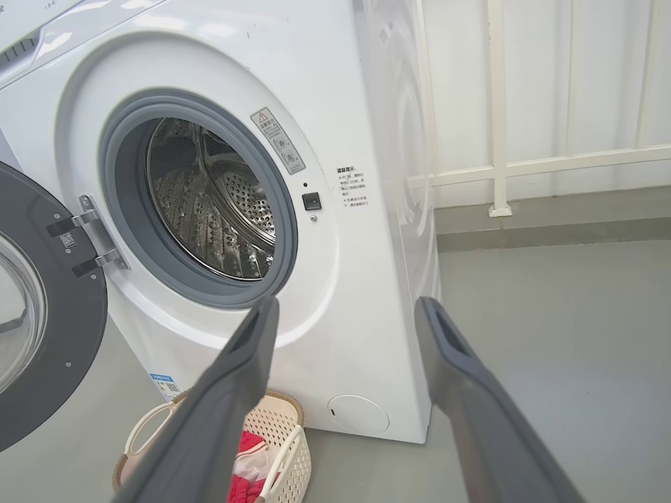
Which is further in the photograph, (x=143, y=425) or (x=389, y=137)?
(x=143, y=425)

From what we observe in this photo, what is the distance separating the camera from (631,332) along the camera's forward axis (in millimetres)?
681

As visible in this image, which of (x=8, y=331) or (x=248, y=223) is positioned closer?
(x=8, y=331)

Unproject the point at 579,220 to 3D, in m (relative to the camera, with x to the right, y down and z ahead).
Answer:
(0.723, -0.092, 1.004)

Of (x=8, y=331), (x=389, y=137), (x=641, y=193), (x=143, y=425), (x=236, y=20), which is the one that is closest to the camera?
(x=236, y=20)

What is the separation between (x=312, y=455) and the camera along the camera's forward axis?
1.988 feet

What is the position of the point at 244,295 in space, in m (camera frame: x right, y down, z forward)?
(-0.141, 0.069, 0.534)

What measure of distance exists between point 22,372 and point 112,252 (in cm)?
21.3

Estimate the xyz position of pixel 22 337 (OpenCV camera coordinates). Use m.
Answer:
(-0.457, 0.126, 0.483)

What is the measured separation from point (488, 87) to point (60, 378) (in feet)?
4.009

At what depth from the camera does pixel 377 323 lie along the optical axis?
45.8cm

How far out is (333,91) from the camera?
339mm

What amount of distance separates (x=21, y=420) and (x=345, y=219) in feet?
1.869

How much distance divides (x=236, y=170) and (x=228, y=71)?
16.01 inches

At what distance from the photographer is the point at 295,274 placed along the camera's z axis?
489mm

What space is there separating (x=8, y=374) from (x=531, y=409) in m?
0.825

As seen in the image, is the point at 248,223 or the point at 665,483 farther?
the point at 248,223

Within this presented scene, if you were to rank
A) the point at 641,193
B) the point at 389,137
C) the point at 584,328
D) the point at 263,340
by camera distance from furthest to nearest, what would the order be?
the point at 641,193
the point at 584,328
the point at 389,137
the point at 263,340

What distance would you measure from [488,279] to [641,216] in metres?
0.465

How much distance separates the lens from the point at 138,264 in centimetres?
58.3

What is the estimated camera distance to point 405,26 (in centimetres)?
49.7

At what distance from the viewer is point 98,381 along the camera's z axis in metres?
0.959

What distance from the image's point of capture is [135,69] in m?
0.412
